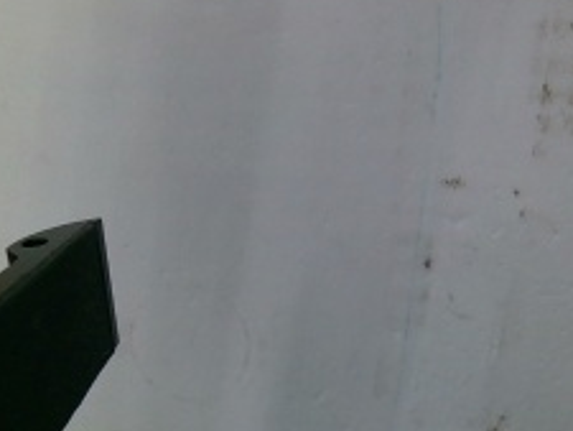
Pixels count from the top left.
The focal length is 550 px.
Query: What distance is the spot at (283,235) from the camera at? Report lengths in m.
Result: 0.215
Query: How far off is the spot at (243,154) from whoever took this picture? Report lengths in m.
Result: 0.213
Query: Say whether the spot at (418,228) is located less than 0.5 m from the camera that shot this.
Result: yes
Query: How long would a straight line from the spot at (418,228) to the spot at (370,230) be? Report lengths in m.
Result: 0.018
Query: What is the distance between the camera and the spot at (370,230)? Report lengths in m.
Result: 0.209
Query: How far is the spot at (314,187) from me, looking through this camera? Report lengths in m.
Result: 0.210
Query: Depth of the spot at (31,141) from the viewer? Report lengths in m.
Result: 0.226
